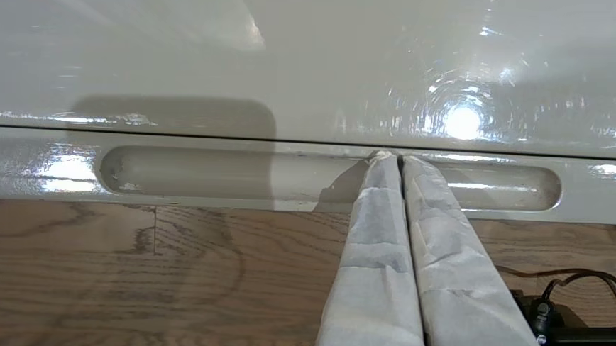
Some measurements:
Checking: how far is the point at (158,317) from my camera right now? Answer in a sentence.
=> The depth of the point at (158,317) is 74.3 centimeters.
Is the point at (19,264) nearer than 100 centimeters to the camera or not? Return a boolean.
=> true
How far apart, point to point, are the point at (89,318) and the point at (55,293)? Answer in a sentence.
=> Measured point to point, the point at (89,318) and the point at (55,293) are 6.5 centimeters apart.
